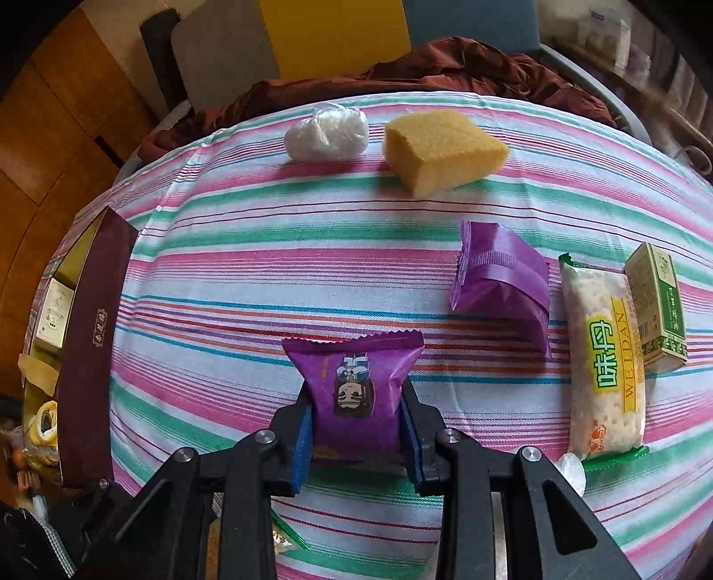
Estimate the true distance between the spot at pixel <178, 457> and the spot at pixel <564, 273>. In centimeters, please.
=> The spot at pixel <178, 457> and the spot at pixel <564, 273> are 18.2 centimetres apart.
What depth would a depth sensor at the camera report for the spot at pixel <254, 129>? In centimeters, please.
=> The z-distance from the camera to the spot at pixel <254, 129> is 25.4 centimetres.
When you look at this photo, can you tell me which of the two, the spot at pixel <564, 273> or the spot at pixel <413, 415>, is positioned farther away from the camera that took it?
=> Between the spot at pixel <564, 273> and the spot at pixel <413, 415>, the one lying at greater depth is the spot at pixel <564, 273>.
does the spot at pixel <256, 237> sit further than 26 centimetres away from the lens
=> nope
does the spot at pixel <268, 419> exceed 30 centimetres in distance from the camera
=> nope
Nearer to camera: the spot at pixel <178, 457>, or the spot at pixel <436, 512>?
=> For the spot at pixel <178, 457> versus the spot at pixel <436, 512>, closer to the camera is the spot at pixel <178, 457>.
